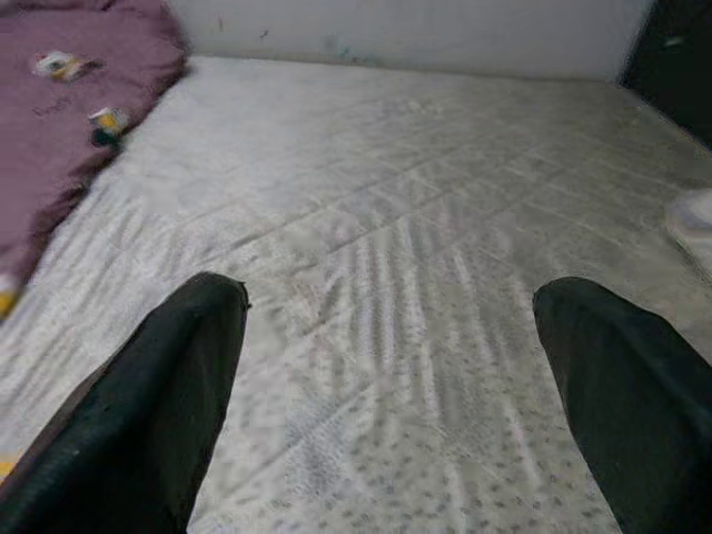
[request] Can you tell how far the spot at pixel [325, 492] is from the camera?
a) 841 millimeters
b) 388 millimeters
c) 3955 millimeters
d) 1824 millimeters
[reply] b
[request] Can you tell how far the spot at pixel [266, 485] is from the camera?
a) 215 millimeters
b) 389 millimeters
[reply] b
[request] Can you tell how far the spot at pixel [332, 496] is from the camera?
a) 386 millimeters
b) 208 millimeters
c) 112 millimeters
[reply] a
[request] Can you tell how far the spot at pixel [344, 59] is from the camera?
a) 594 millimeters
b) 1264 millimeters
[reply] b
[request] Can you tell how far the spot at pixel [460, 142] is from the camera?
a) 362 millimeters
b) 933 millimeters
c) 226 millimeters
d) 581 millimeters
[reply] b
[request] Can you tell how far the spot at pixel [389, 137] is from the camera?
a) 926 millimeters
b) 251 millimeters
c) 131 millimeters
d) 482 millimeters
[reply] a
